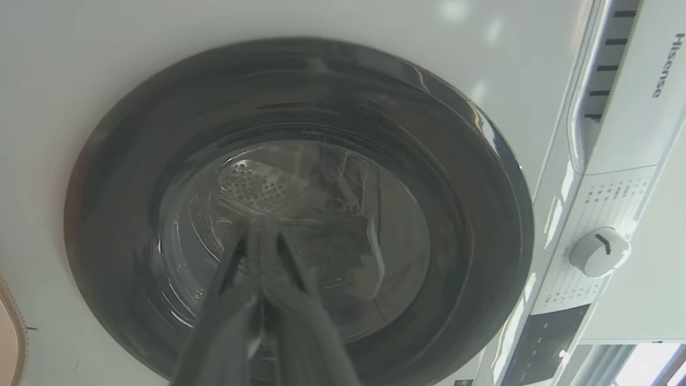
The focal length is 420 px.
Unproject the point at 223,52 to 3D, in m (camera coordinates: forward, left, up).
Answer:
(0.333, 0.098, 0.117)

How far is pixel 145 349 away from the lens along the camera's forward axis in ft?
1.526

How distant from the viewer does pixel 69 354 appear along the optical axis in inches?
21.58

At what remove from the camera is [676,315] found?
62.8 centimetres

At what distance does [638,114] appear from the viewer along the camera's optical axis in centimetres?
41.0

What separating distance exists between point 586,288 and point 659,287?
14.2 cm

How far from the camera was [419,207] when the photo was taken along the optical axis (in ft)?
1.445

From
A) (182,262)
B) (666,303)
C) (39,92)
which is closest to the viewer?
(39,92)

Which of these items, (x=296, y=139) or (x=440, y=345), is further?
(x=440, y=345)

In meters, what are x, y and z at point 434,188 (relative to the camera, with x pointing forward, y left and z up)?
(0.417, -0.085, 0.003)

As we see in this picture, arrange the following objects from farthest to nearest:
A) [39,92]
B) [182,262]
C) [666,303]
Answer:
[666,303], [182,262], [39,92]

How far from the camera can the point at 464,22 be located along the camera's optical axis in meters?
0.355

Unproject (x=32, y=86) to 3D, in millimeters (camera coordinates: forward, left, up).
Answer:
(345, 291, 102)

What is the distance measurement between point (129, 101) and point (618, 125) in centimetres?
44.0

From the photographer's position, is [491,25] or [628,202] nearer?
[491,25]

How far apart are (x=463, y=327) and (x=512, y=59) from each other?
0.919 ft

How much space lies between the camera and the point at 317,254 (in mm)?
507

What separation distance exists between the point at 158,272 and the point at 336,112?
0.869 ft

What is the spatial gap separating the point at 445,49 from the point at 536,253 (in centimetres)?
25.5

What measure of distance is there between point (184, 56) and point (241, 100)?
63 mm

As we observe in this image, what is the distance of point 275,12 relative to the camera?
0.337m

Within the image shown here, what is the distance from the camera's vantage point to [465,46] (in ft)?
1.193

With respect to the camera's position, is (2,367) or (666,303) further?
(666,303)
